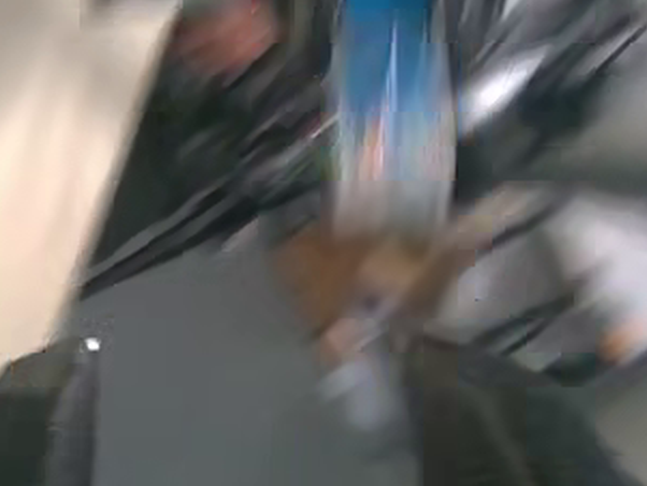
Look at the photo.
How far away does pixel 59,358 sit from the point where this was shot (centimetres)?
8.6 centimetres

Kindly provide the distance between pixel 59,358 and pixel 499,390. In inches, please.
1.7 inches

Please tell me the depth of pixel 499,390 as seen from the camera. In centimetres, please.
8.4 centimetres

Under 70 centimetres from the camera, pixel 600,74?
yes

